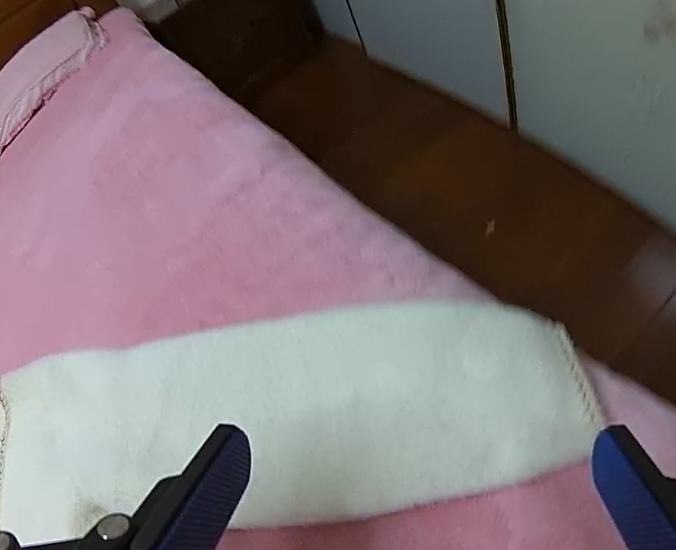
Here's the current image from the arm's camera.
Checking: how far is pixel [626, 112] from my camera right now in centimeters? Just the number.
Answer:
75.2
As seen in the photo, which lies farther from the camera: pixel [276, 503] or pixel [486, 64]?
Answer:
pixel [486, 64]
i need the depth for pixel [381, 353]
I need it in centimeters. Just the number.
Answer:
33.9
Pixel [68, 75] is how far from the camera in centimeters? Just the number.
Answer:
121.3
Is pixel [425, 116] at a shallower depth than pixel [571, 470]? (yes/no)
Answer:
No.
